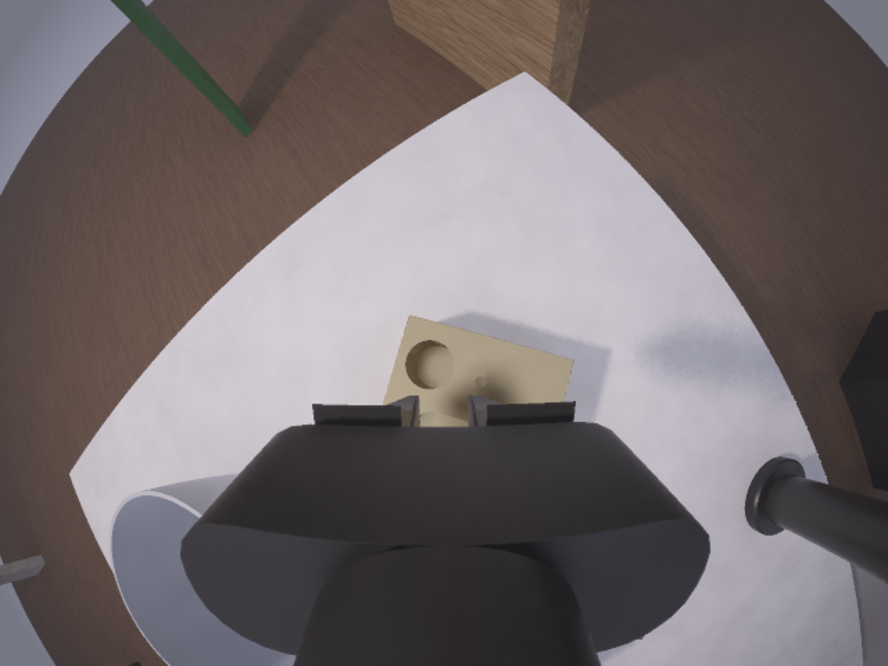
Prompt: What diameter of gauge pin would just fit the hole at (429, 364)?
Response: about 3.8 centimeters

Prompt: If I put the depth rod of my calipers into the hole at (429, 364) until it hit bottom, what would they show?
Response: about 4.4 centimeters

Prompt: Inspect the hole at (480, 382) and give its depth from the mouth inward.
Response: about 0.4 centimeters

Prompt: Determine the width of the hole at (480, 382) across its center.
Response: about 0.9 centimeters

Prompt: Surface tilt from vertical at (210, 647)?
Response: about 2°

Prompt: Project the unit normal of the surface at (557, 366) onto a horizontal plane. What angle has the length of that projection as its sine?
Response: about 0°

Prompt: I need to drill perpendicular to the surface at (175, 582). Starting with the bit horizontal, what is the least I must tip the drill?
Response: about 3°

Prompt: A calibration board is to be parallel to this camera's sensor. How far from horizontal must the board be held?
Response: about 10°

